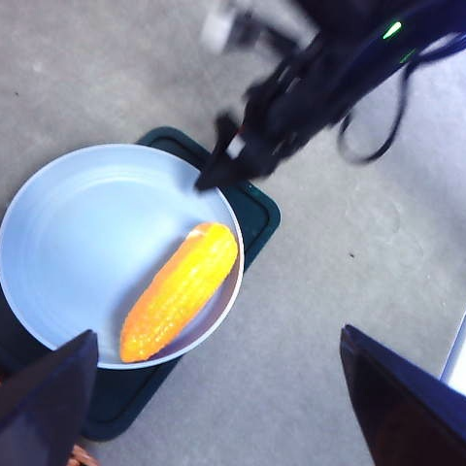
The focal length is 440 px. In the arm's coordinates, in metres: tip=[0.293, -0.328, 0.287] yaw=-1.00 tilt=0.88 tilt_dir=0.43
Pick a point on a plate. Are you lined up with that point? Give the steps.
Plate: pixel (95, 222)
Where the gripper would land if lowered straight down: (167, 432)
Error right in the image ≈ -0.076 m
Error up in the image ≈ 0.174 m
Image right, in the arm's axes = (cos(yaw), sin(yaw)) = (cos(-1.00), sin(-1.00)) = (0.540, -0.841)
Image up, in the arm's axes = (-sin(yaw), cos(yaw)) = (0.841, 0.540)
Move = error right × image right + error up × image up = -0.076 × (0.540, -0.841) + 0.174 × (0.841, 0.540) = (0.105, 0.158) m
Goal = tip + move = (0.293, -0.328) + (0.105, 0.158) = (0.398, -0.170) m
Distance to move = √(0.105² + 0.158²) = 0.190 m
Lined up (within 0.02 m)? 0.190 ≥ 0.02, so no
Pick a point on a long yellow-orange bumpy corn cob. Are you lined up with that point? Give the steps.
Long yellow-orange bumpy corn cob: pixel (199, 266)
Where the gripper would land if lowered straight down: (167, 432)
Error right in the image ≈ 0.016 m
Error up in the image ≈ 0.118 m
Image right, in the arm's axes = (cos(yaw), sin(yaw)) = (cos(-1.00), sin(-1.00)) = (0.540, -0.841)
Image up, in the arm's axes = (-sin(yaw), cos(yaw)) = (0.841, 0.540)
Move = error right × image right + error up × image up = 0.016 × (0.540, -0.841) + 0.118 × (0.841, 0.540) = (0.108, 0.050) m
Goal = tip + move = (0.293, -0.328) + (0.108, 0.050) = (0.401, -0.278) m
Distance to move = √(0.108² + 0.050²) = 0.119 m
Lined up (within 0.02 m)? 0.119 ≥ 0.02, so no
